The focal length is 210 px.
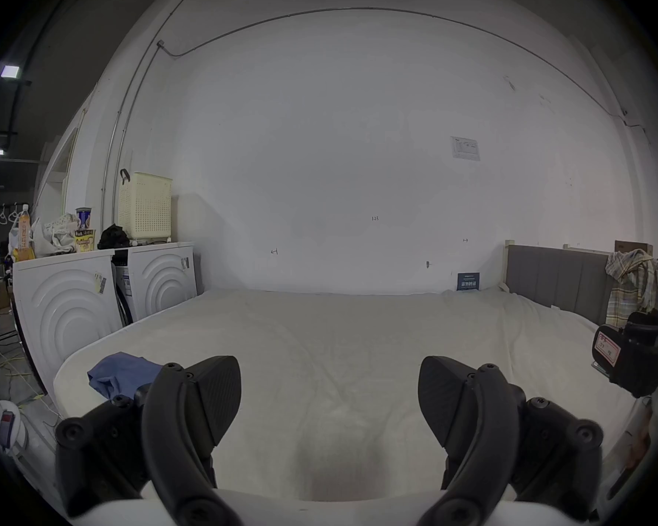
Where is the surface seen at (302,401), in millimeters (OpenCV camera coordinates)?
(-55, 295, 385)

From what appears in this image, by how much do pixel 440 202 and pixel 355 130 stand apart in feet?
2.35

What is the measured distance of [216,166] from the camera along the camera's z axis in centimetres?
133.5

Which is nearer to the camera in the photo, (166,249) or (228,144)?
(166,249)

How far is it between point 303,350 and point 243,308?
0.49m

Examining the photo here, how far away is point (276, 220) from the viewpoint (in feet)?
4.35

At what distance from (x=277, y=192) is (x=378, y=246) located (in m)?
0.73

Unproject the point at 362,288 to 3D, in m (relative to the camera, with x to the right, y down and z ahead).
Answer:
(0.210, 0.162, 1.300)

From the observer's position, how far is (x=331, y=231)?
1288mm

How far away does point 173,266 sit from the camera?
1.08 m

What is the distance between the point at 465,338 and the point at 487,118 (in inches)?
63.27

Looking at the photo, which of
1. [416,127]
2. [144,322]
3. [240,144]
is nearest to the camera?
[144,322]

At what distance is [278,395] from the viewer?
0.40 m

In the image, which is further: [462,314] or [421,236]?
[421,236]

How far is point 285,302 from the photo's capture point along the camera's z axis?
1.05m

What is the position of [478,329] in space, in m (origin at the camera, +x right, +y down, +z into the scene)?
(0.557, 0.249, 0.632)

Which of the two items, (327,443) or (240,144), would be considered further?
(240,144)

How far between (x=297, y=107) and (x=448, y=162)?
1.10 m

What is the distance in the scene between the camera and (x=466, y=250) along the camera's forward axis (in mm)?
1194

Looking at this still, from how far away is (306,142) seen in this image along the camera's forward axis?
1242mm

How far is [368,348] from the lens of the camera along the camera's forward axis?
600mm

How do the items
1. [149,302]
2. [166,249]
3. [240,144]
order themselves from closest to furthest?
[149,302], [166,249], [240,144]

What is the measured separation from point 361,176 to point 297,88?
0.87 m
